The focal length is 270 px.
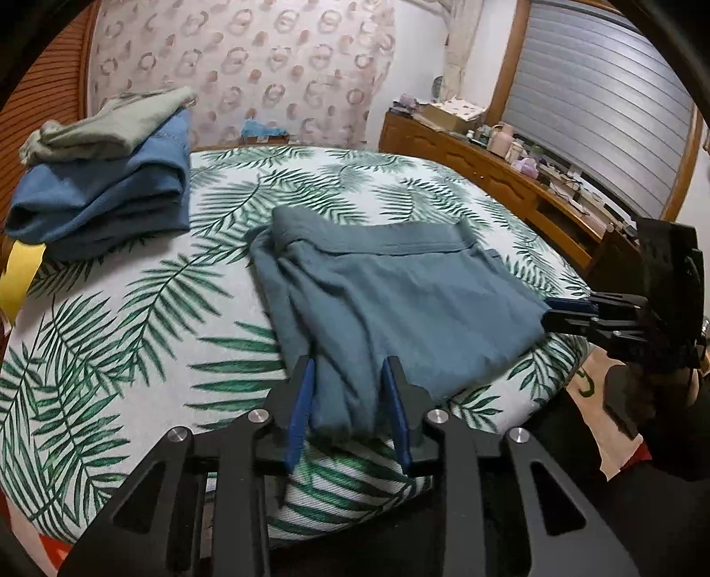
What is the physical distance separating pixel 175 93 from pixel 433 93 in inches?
94.76

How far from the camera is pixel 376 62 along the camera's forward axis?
1.52 m

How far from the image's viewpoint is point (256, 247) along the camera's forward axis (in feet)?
0.57

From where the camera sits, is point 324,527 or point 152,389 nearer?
point 324,527

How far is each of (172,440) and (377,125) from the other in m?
2.42

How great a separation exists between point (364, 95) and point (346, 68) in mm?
271

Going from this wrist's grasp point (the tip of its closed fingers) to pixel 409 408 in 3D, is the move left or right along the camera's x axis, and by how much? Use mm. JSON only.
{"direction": "right", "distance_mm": 20}

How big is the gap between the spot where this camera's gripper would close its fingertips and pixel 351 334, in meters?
0.02

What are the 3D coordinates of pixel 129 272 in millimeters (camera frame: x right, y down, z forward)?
(-158, -19, 152)

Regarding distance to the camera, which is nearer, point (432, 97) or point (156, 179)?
point (156, 179)

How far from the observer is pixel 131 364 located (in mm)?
110

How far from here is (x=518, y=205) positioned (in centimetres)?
119.6

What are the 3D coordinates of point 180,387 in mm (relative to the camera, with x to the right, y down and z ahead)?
(-82, 43, 112)

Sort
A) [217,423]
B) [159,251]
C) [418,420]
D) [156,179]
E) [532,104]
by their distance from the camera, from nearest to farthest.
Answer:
[418,420], [217,423], [156,179], [159,251], [532,104]

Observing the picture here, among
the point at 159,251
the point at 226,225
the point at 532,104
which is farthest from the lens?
the point at 532,104

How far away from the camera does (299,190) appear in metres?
0.29

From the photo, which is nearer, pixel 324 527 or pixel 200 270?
pixel 324 527

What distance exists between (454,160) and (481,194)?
1.32 meters

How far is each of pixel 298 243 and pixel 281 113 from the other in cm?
199.3

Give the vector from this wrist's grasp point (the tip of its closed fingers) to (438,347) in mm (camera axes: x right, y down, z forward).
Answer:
(48, -8, 11)

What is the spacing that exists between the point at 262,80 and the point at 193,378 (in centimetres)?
205.2

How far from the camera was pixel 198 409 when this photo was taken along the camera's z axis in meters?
0.11

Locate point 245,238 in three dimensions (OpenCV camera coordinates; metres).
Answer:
(-0.082, -0.048, 0.203)

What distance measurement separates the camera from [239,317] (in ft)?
0.49

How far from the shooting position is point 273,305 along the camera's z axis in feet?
0.49

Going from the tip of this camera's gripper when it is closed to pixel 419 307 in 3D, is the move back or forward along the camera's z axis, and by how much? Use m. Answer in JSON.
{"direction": "forward", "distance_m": 0.029}

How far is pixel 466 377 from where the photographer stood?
13.3 centimetres
